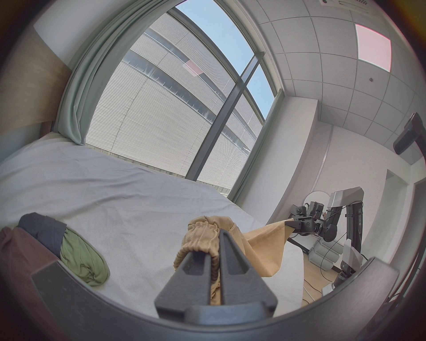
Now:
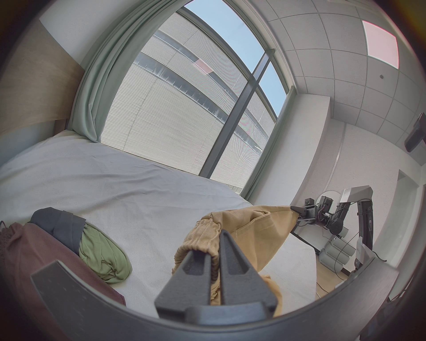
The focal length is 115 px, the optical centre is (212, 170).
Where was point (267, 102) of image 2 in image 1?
[254, 104]
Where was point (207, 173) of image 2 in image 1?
[194, 175]
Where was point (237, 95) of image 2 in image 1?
[226, 97]
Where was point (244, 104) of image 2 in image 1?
[231, 106]
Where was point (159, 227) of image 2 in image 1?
[138, 232]
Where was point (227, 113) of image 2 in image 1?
[216, 115]
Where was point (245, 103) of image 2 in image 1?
[232, 105]
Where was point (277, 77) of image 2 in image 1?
[266, 80]
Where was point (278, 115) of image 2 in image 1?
[266, 117]
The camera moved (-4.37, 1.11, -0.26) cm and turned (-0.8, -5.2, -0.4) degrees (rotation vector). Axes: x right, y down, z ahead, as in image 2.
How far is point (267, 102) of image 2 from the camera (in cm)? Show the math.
In image 1: (254, 104)
Lens distortion: too large to triangulate
Depth ≈ 176.6 cm
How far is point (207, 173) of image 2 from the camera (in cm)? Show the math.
In image 1: (194, 175)
Lens distortion: small
Without the rotation = (194, 175) rotated by (0.8, 5.2, 0.4) degrees = (205, 173)
Shift in x = 205 - 207 = -2 px, too small to triangulate
Depth ≈ 155.9 cm
